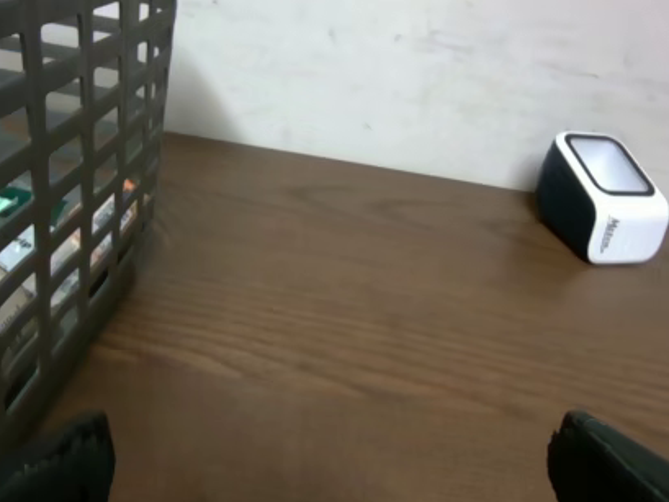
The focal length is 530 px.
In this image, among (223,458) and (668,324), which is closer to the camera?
(223,458)

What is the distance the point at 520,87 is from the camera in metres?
0.561

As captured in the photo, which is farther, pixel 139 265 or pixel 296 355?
pixel 139 265

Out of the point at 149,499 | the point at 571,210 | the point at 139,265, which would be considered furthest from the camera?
the point at 571,210

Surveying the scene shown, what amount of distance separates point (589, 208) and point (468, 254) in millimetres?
118

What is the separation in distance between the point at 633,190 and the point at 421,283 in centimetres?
23.6

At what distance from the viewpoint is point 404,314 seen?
0.390m

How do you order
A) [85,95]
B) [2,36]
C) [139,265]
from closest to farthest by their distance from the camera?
[2,36] → [85,95] → [139,265]

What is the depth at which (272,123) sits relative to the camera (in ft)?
1.965

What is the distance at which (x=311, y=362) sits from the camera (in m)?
0.334

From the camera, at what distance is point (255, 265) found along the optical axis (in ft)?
1.356

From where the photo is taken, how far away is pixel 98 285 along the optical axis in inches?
12.09

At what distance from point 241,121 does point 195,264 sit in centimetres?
25.2

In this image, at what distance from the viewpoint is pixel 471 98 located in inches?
22.45

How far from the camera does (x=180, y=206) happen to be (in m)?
0.471

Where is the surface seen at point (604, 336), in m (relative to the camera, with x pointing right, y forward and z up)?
(0.206, 0.406, -0.065)

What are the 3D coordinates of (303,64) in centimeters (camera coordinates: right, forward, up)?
(-3.3, 56.4, 19.8)

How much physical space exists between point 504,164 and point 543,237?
117 mm

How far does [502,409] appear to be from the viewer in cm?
32.6

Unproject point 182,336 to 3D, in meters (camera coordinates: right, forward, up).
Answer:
(-0.097, 0.336, -0.054)

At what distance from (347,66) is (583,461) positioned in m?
0.530

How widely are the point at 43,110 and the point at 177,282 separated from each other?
8.30 inches

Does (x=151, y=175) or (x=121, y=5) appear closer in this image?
(x=121, y=5)
